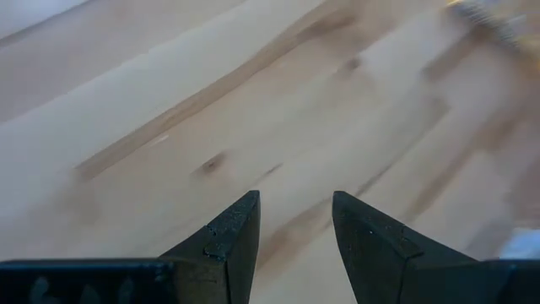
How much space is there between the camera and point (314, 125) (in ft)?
0.685

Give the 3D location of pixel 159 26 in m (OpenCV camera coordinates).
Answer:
(-0.082, -0.093, 0.197)

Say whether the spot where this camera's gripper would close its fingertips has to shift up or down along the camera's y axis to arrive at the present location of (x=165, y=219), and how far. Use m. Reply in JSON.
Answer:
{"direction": "down", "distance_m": 0.021}

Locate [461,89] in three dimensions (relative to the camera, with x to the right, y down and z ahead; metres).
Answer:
(0.177, -0.061, 0.254)

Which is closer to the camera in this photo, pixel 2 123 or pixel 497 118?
pixel 2 123

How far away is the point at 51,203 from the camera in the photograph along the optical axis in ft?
0.516

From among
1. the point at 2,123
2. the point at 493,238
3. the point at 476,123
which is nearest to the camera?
the point at 2,123

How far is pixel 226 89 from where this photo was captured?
19.9 centimetres

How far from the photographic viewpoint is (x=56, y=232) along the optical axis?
0.508ft

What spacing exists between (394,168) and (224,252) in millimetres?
190

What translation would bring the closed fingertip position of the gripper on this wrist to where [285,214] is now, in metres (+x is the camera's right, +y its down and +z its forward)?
(-0.001, 0.022, 0.079)

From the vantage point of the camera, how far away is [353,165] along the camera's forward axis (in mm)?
209

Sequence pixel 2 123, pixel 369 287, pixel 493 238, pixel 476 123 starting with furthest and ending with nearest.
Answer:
pixel 476 123, pixel 493 238, pixel 2 123, pixel 369 287

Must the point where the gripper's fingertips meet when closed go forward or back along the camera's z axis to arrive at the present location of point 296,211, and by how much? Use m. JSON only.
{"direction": "forward", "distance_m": 0.081}

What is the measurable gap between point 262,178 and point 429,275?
0.475 feet

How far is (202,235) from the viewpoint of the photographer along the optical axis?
6.9 centimetres

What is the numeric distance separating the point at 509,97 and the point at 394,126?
142 millimetres

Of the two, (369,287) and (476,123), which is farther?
(476,123)

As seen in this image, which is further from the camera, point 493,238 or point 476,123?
point 476,123

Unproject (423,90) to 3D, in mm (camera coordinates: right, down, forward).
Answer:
(135, -57, 242)

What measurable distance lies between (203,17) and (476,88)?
25.6cm

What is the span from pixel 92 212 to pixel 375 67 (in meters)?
0.237

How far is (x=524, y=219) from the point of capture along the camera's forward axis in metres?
0.236

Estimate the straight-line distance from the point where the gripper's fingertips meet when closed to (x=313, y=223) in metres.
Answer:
0.089

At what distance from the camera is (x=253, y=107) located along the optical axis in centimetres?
20.0

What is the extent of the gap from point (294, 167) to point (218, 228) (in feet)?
0.421

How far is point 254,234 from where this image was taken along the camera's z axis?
8.9 cm
